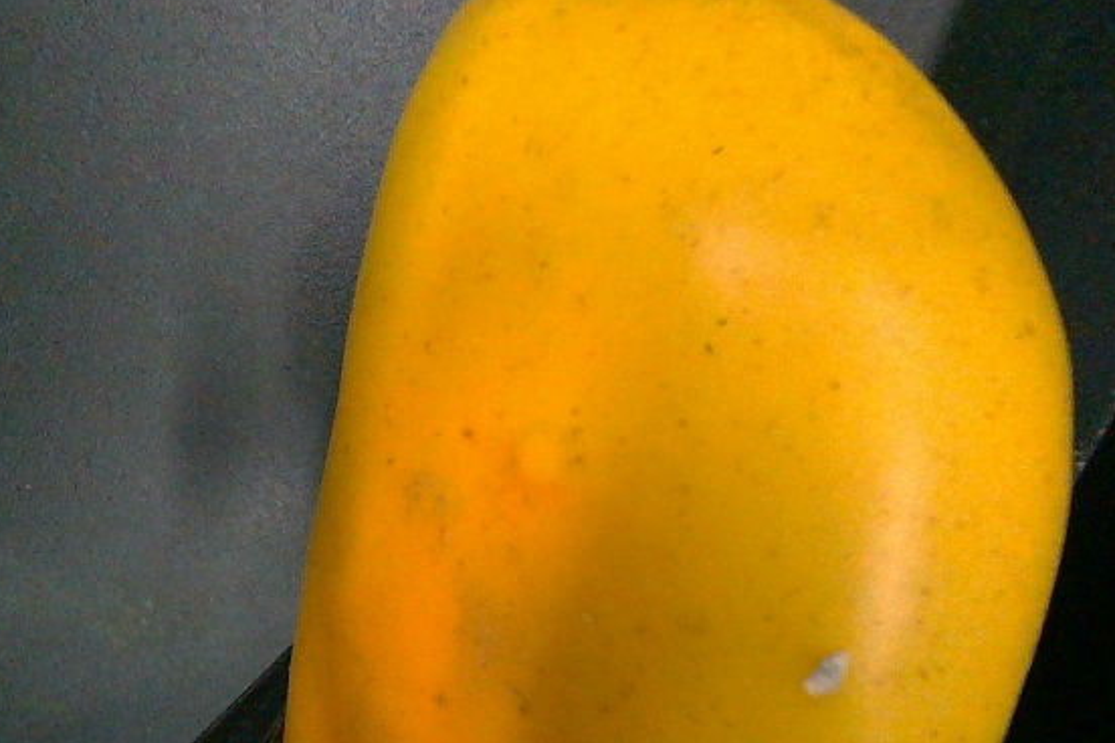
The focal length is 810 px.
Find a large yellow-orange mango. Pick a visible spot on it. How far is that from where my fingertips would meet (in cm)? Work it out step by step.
Where the fingertips would meet: at (581, 658), depth ~ 10.0 cm
Large yellow-orange mango: at (679, 509), depth ~ 5.7 cm
Forward = object depth - fingertip depth = 5.7 - 10.0 = -4.3 cm
Right of the fingertips ~ 0.4 cm
Down from the fingertips ~ -2.0 cm
Total distance = sqrt(forward**2 + right**2 + down**2) = sqrt((-4.3)**2 + 0.4**2 + (-2.0)**2) = 4.8 cm
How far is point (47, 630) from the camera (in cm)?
13.8
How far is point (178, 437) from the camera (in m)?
0.126
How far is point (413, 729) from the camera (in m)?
0.062
